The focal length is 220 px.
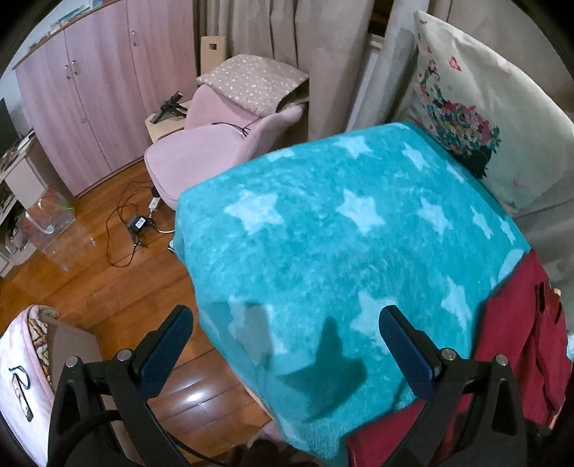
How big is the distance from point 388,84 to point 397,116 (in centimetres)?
10.8

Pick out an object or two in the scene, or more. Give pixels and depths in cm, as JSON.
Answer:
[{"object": "teal star-print fleece blanket", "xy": [323, 216], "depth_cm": 20.9}]

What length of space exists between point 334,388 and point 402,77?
51.4cm

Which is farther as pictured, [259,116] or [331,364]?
[259,116]

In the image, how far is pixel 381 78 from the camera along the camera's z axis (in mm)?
324

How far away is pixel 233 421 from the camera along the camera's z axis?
0.63 m

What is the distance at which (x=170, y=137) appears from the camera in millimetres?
732

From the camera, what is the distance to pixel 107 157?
1.02m

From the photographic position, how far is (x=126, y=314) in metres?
0.77

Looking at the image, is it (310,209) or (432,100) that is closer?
(310,209)

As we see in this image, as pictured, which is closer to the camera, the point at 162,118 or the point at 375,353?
the point at 375,353

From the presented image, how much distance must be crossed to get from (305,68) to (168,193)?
0.63 metres

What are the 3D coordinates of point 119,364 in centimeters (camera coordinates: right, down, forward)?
(-6.0, 4.4, 5.3)

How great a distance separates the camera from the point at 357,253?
192 millimetres

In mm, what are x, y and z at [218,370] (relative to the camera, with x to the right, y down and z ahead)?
(-267, 501, 730)

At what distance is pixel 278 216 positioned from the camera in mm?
202

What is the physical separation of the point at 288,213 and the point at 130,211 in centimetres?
124.2

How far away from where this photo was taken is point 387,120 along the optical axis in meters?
0.42
